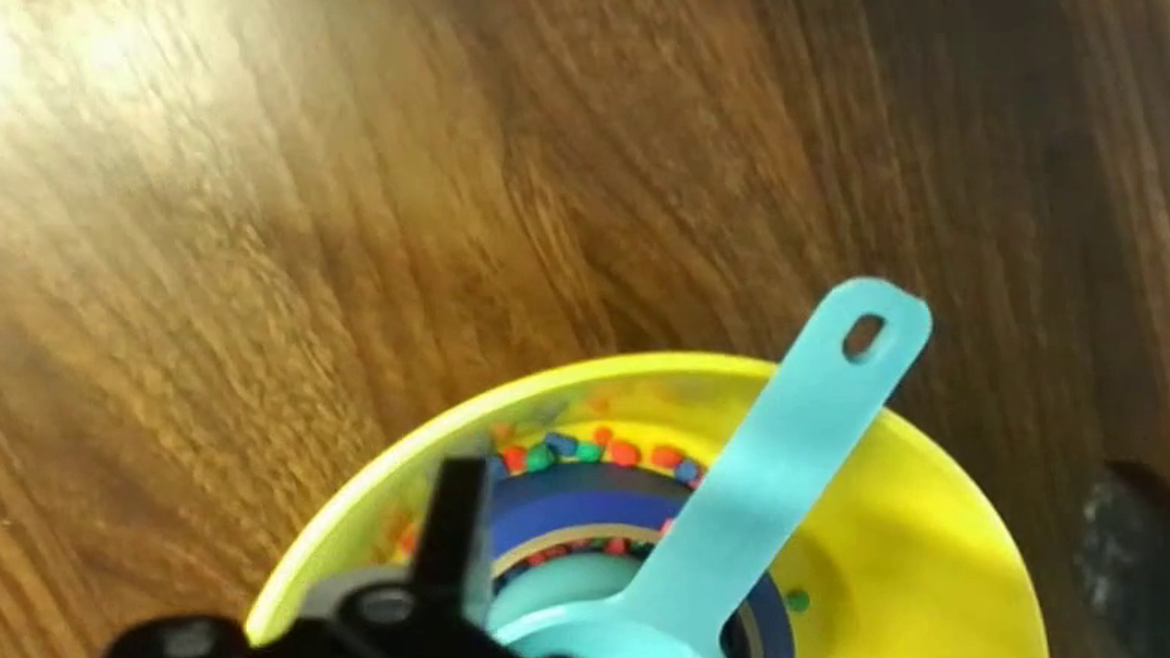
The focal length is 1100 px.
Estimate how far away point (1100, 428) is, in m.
0.305
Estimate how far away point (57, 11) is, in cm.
23.8
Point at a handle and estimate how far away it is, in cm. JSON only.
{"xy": [831, 385], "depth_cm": 20.6}
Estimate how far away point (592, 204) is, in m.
0.267
